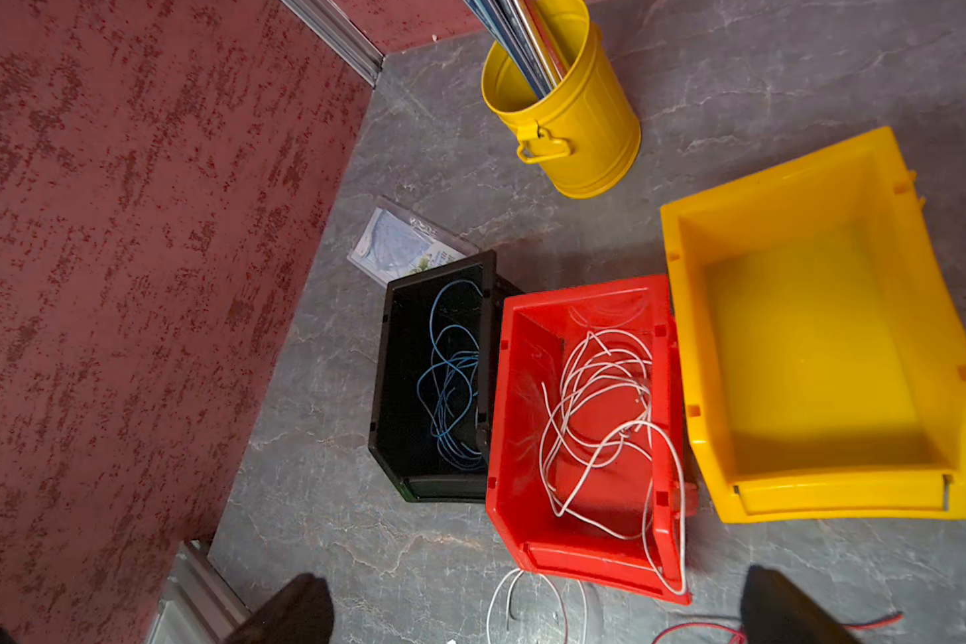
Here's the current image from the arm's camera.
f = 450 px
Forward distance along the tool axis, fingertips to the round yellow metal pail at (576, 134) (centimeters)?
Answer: Roughly 31.2 cm
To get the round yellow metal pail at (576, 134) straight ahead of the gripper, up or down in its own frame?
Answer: Up
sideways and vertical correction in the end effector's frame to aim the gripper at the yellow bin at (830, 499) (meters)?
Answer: Right by 0.158 m / down by 0.086 m
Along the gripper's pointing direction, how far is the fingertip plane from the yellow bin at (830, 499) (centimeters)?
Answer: Roughly 11.6 cm
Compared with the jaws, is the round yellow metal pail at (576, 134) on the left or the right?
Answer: Right
